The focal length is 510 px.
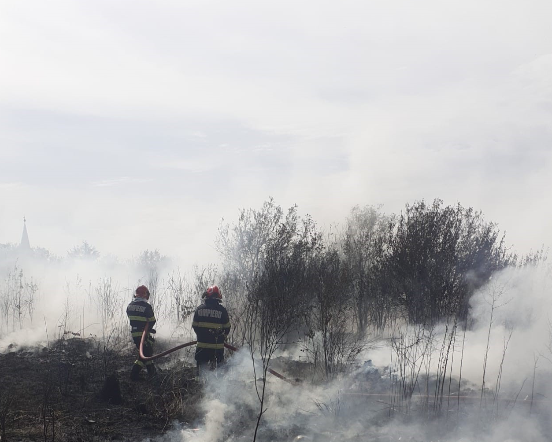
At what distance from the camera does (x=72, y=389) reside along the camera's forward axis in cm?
952

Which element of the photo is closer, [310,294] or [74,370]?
[74,370]

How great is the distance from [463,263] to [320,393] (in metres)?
11.2

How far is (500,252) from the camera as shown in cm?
1948

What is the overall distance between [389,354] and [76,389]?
7256mm

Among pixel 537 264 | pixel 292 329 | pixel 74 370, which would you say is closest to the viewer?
pixel 74 370

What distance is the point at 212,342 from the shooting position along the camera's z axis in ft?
30.4

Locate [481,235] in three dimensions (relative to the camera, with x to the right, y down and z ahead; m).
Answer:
(7.89, 0.57, 19.39)

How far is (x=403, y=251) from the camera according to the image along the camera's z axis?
17394 mm

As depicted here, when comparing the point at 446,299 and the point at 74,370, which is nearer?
the point at 74,370

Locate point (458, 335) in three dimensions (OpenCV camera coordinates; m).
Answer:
(4.80, 3.02, 13.20)

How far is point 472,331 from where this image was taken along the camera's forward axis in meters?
14.4

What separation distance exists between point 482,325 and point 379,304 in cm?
540

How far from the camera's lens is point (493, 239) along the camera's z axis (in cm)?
1948

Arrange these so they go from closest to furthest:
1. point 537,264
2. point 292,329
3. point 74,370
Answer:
1. point 74,370
2. point 292,329
3. point 537,264

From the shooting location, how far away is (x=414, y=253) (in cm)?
1716

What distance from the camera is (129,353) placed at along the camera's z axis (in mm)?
14055

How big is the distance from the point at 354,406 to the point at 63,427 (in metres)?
4.66

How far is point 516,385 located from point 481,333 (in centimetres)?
354

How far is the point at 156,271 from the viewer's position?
23.5m

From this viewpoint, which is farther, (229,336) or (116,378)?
(229,336)

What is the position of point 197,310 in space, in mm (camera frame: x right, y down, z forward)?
(-1456, 1674, 9343)

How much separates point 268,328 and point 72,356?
18.6 ft
